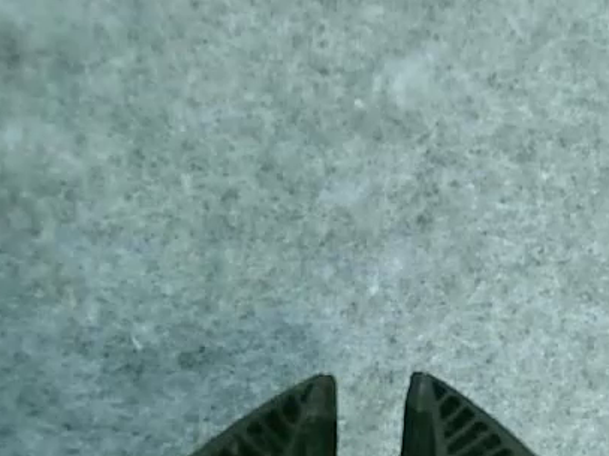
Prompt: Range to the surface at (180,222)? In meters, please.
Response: About 0.155 m

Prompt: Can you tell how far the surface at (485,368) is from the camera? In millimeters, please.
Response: About 163 mm

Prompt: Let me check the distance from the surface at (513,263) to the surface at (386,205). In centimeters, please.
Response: About 3.6 cm

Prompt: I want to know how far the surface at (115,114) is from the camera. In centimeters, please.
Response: About 15.6 cm

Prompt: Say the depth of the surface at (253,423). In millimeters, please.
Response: About 112 mm

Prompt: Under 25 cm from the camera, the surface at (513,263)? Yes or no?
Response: Yes

